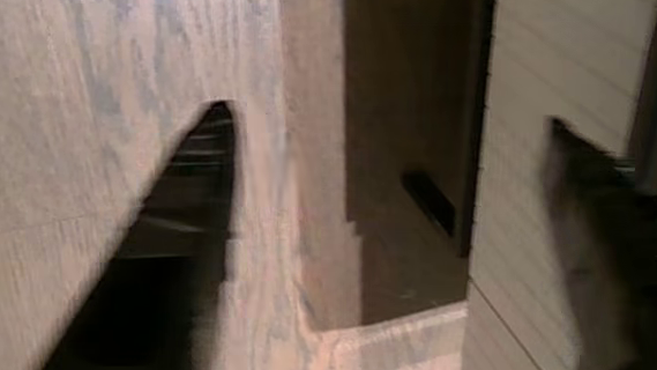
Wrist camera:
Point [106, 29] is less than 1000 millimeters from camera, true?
yes
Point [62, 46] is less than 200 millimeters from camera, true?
no
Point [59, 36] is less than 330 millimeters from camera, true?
no
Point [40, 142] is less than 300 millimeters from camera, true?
no
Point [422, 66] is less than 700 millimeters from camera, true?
yes
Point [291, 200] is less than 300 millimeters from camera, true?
no
